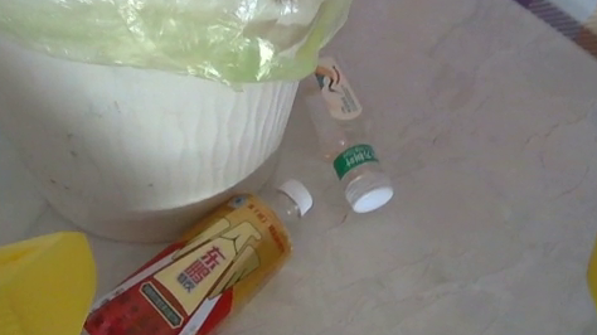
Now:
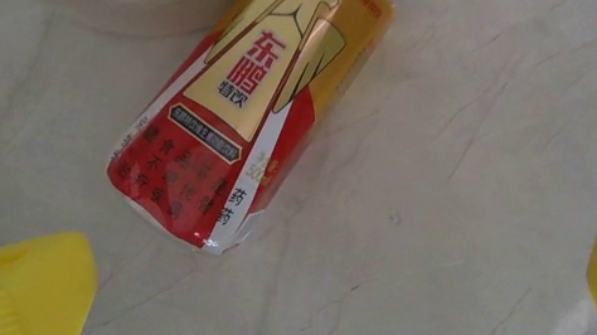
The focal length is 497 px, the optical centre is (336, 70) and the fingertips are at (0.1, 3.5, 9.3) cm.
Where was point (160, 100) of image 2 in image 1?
[135, 278]
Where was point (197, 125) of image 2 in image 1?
[157, 298]
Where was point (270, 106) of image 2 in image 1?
[207, 294]
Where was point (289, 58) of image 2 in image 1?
[225, 265]
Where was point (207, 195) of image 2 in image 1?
out of view
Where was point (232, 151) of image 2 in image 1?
[176, 320]
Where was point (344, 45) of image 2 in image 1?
[258, 266]
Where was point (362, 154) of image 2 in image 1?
out of view
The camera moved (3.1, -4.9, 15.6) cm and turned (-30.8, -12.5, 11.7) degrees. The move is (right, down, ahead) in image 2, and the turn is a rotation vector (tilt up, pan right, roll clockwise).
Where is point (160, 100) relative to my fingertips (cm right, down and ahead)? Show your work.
Match in image 1: (135, 278)
Lens distortion: small
Corrected for the turn = (135, 278) rotated by (30.8, 12.5, -11.7) degrees = (279, 18)
Parallax in x = 279 - 160 = 119 px
Pixels from centre = 279 - 336 = -57 px
Depth = (focal length · move right - pixels from centre · move ahead) / parallax = (497 · 3.1 - (-57) · 15.6) / 119 = (1540.7 - (-889.2)) / 119 = 2429.9 / 119 = 20.4 cm
Right of the camera = (x - centre x) · depth / focal length = (160 - 336) · 20.4 / 497 = -7.2 cm
Down from the camera = (y - centre y) · depth / focal length = (100 - 70) · 20.4 / 497 = 1.2 cm
From the fingertips = (right, down, depth) - fingertips = (-7.2, 1.2, 20.4) - (0.1, 3.5, 9.3) = (-7.3, -2.3, 11.1) cm
Would closing now pinch that exact spot? no
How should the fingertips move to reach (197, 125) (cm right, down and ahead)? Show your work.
Match in image 1: (157, 298)
Lens distortion: small
Corrected for the turn = (157, 298) rotated by (30.8, 12.5, -11.7) degrees = (302, 30)
Parallax in x = 302 - 197 = 105 px
Pixels from centre = 302 - 336 = -34 px
Depth = (focal length · move right - pixels from centre · move ahead) / parallax = (497 · 3.1 - (-34) · 15.6) / 105 = (1540.7 - (-530.4)) / 105 = 2071.1 / 105 = 19.7 cm
Right of the camera = (x - centre x) · depth / focal length = (197 - 336) · 19.7 / 497 = -5.5 cm
Down from the camera = (y - centre y) · depth / focal length = (125 - 70) · 19.7 / 497 = 2.2 cm
From the fingertips = (right, down, depth) - fingertips = (-5.5, 2.2, 19.7) - (0.1, 3.5, 9.3) = (-5.6, -1.3, 10.4) cm
Would closing now pinch that exact spot? no
